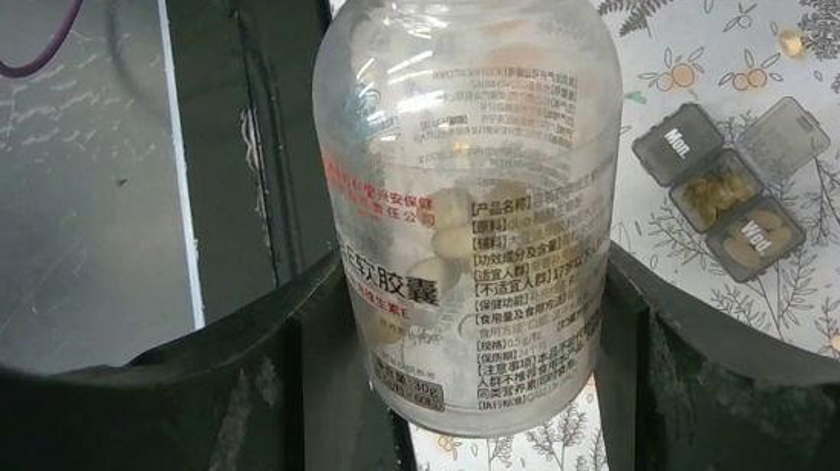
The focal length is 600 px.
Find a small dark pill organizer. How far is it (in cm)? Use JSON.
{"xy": [683, 152], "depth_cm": 29.3}
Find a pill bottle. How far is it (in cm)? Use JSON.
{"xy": [468, 97], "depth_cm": 8.0}
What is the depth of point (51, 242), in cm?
44.1
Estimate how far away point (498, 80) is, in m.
0.08
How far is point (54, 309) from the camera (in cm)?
43.1
